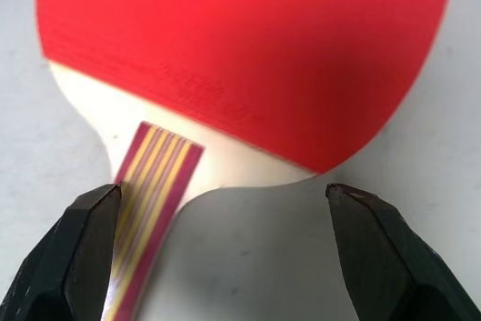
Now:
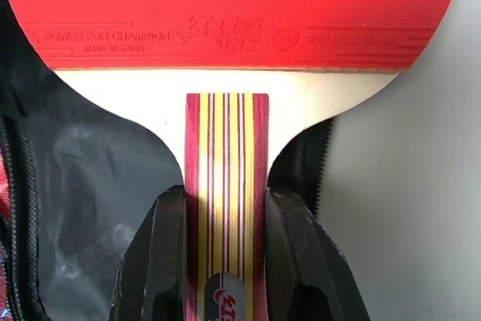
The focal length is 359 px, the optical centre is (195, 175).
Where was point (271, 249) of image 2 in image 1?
on the gripper
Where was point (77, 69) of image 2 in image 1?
moved
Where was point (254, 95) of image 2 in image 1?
moved
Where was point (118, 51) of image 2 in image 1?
moved
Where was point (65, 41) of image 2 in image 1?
moved
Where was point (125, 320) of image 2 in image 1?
on the gripper
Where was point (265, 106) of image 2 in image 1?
moved
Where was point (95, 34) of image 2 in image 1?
moved
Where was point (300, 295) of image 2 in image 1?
on the gripper
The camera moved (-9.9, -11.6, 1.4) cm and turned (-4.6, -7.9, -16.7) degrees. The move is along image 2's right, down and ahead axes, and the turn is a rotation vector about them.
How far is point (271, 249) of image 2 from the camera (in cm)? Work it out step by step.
Same point in image 1: it moves with the camera, so can't triangulate
Estimated depth ≈ 10.6 cm
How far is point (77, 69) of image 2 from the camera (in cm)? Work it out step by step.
Same point in image 1: it moved, so can't triangulate
Estimated depth ≈ 11.5 cm
